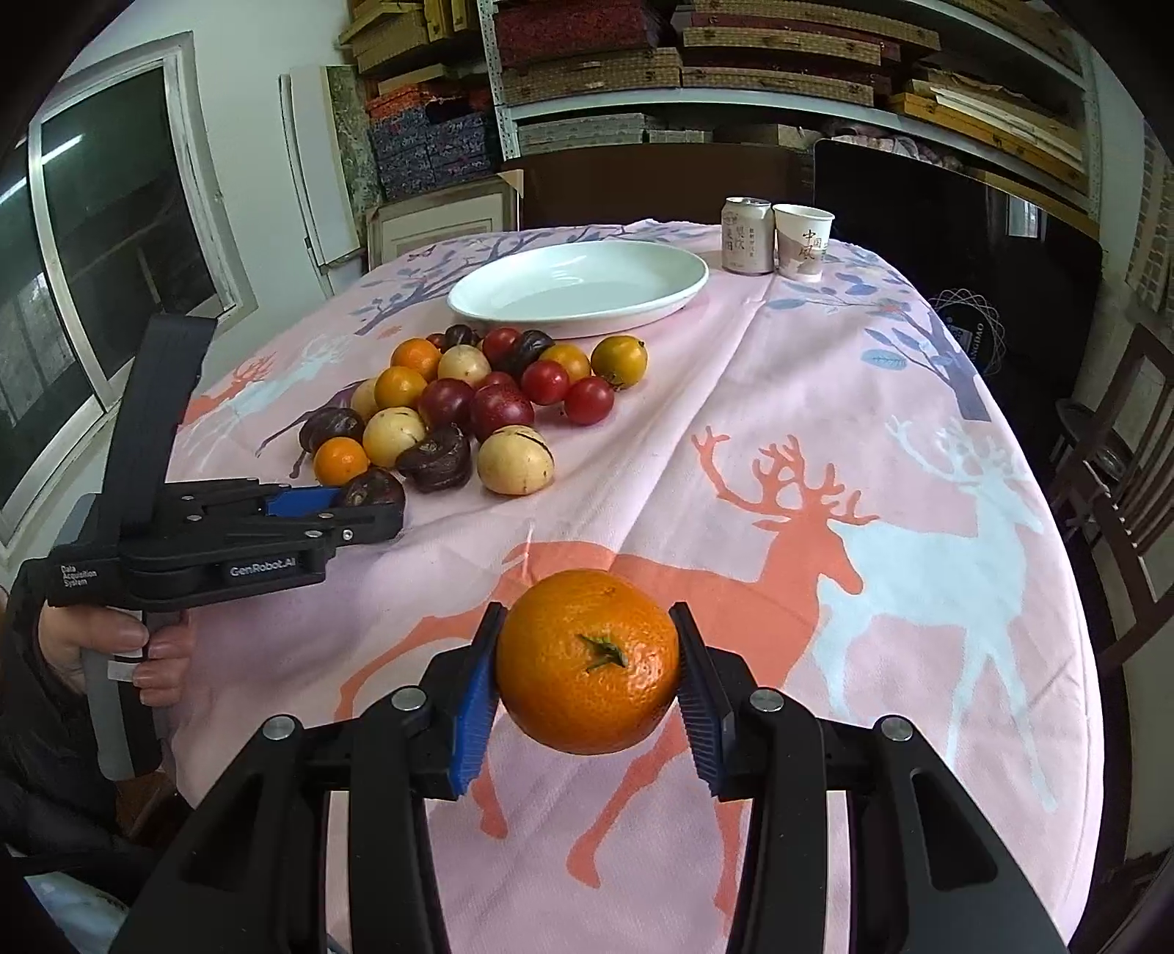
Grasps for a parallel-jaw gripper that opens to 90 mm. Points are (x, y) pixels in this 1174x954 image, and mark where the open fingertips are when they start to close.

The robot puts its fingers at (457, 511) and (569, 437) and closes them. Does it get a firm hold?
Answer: Yes

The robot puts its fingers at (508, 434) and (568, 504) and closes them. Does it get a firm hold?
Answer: No

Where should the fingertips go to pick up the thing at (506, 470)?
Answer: [[469, 502], [561, 445]]

